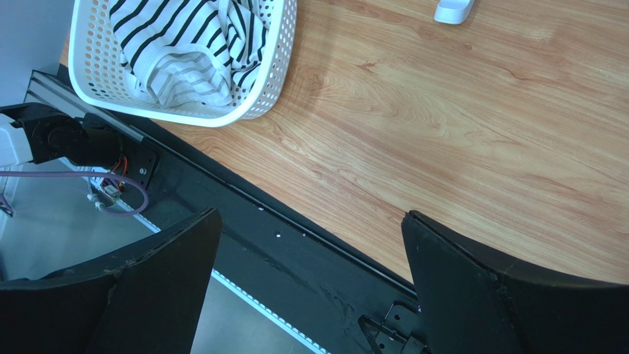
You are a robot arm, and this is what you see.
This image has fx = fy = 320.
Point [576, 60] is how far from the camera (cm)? 30.5 cm
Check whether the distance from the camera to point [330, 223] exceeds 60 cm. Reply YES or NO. NO
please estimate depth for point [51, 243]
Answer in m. 0.625 m
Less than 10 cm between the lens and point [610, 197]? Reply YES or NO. NO
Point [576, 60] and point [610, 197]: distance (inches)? 5.3 in
